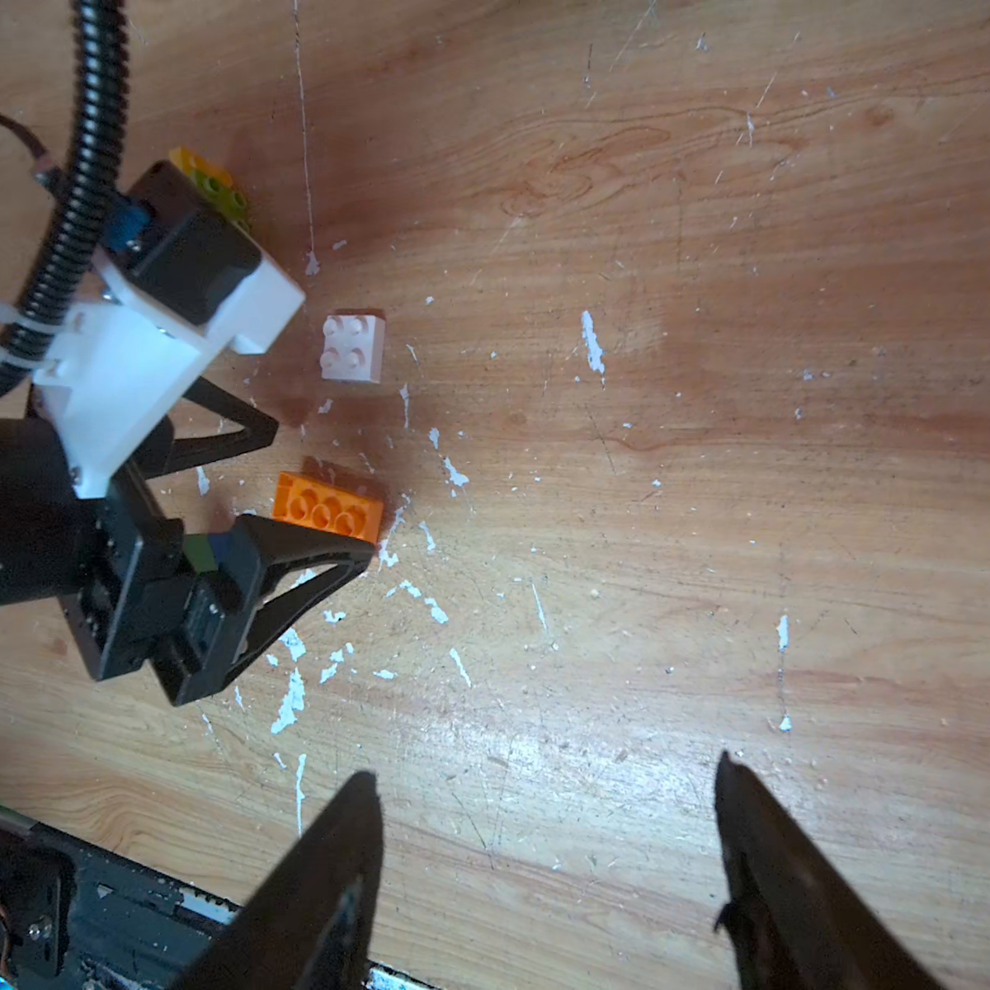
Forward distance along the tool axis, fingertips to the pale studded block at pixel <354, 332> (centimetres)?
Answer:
24.1 centimetres.
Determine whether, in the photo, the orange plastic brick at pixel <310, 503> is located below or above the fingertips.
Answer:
Above.
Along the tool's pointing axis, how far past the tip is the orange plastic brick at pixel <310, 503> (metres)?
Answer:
0.196 metres.
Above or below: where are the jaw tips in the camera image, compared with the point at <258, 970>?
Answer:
Above.
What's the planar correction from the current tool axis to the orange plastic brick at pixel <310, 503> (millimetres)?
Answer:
Left 129 millimetres, down 53 millimetres.
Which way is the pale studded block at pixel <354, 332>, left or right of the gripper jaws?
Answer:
Left.
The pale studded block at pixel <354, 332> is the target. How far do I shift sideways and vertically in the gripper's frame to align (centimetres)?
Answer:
Left 10.9 centimetres, up 2.1 centimetres.
